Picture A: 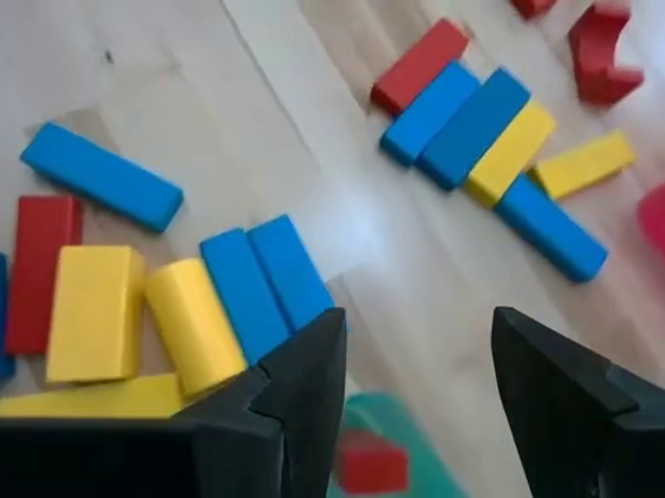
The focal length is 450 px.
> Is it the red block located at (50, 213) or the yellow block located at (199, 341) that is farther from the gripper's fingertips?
red block
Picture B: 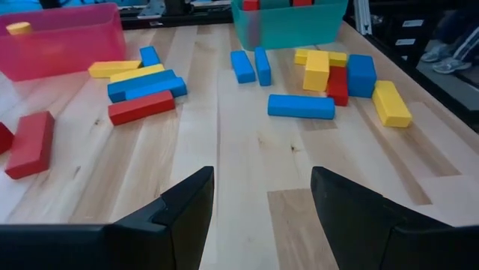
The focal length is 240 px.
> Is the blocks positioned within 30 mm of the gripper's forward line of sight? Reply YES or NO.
NO.
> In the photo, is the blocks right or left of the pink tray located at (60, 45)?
right
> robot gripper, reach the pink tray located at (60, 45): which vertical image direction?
up
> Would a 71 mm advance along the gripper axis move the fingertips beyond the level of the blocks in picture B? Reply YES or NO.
NO.
